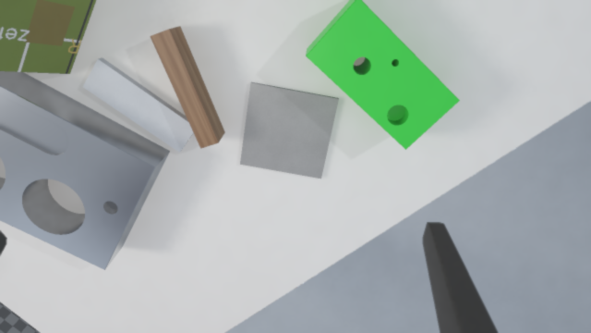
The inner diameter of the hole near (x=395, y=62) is 4 mm.
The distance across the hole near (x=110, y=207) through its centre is 11 mm.
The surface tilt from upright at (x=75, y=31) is 24 degrees.
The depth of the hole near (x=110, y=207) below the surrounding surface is 7 mm.
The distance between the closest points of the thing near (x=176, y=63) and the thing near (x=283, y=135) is 14 mm.
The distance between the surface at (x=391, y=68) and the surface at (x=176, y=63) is 134 mm.
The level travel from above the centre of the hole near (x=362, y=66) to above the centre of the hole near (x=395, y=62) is 20 mm.
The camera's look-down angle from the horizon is 67 degrees.
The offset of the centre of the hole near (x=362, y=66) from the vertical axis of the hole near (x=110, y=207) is 202 mm.
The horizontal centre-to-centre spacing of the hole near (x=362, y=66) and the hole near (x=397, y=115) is 39 mm.
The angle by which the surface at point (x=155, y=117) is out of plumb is 90 degrees.
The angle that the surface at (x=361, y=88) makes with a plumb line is 90 degrees.
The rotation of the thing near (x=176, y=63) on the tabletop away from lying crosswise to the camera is 71 degrees.
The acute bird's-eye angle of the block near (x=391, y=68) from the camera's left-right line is 42 degrees.
